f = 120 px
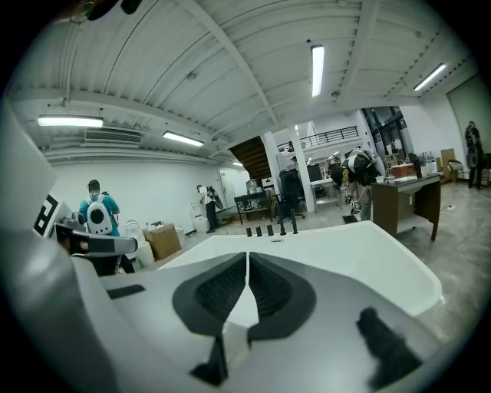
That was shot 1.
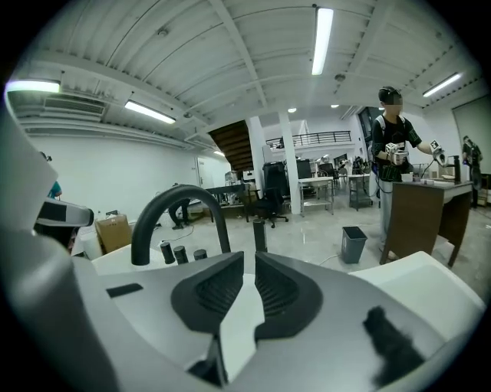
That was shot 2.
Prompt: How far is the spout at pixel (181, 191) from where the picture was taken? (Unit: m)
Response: 0.16 m

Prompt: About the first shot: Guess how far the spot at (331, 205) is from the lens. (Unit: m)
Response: 3.08 m

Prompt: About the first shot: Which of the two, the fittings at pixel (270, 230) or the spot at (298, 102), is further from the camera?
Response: the spot at (298, 102)

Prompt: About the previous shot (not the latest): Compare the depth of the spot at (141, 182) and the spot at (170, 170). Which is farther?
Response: the spot at (170, 170)

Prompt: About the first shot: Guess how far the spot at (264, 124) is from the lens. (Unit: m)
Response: 3.25 m

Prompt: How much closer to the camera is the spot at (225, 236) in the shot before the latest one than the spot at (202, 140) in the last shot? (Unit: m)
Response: 2.90 m

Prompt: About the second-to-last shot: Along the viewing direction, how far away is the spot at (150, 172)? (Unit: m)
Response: 2.82 m

